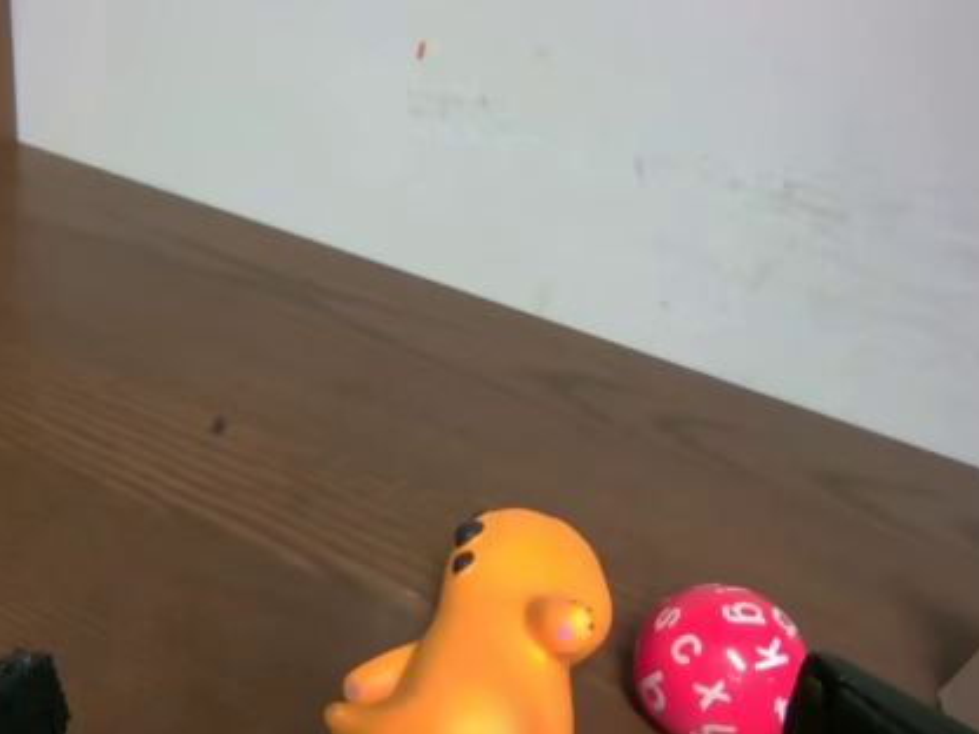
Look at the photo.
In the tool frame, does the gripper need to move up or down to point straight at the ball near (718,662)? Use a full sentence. For pointing at the ball near (718,662), the required vertical shift in the end effector's frame is down.
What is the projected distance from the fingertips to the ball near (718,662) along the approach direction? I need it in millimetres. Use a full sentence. The axial distance from the jaws to the ball near (718,662) is 143 mm.
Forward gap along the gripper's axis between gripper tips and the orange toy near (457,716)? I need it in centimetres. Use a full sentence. Measured along the approach axis, the fingertips are short of the orange toy near (457,716) by 9.1 cm.
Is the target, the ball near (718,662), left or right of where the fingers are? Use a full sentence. To line up with the ball near (718,662), the gripper must shift right.
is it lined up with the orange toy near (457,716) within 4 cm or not No
